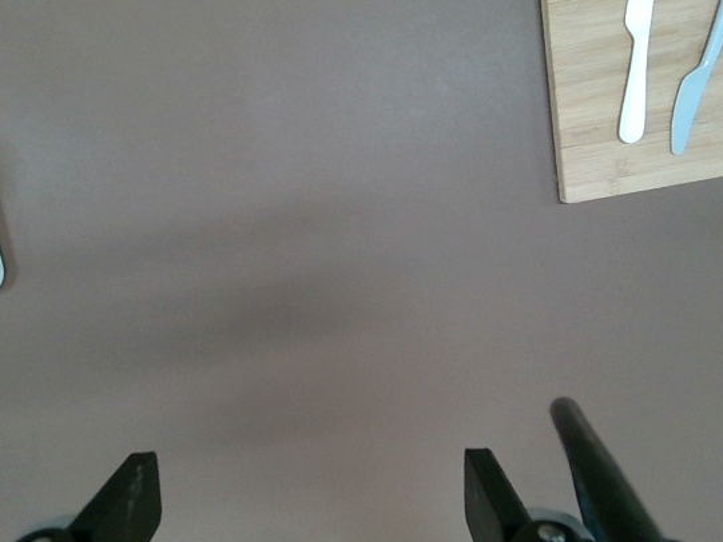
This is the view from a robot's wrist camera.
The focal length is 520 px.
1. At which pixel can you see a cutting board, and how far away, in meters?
(663, 75), 0.488 meters
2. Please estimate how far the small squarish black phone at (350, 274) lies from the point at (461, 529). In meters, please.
small squarish black phone not found
